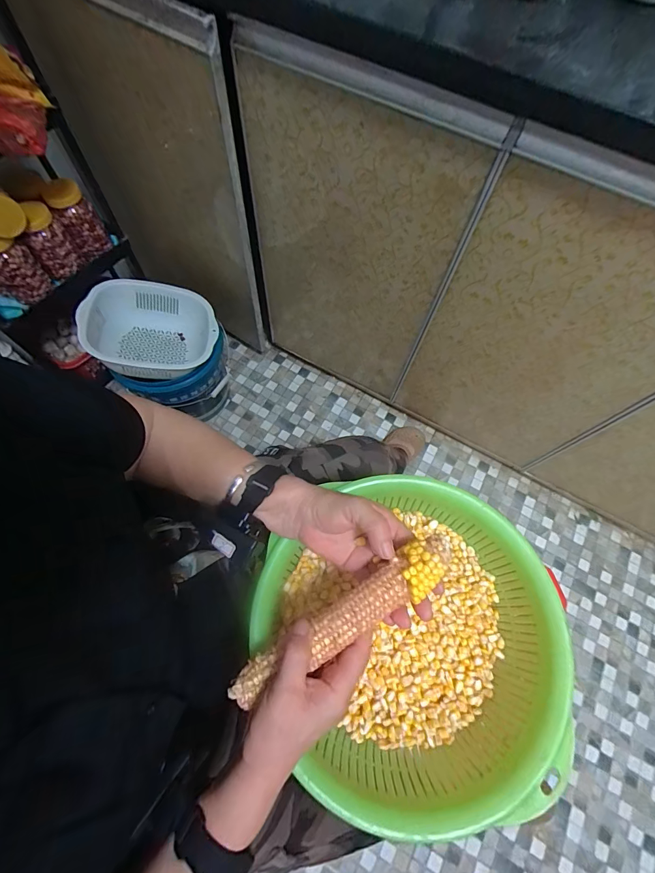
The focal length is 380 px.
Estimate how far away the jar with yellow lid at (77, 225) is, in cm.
86.3
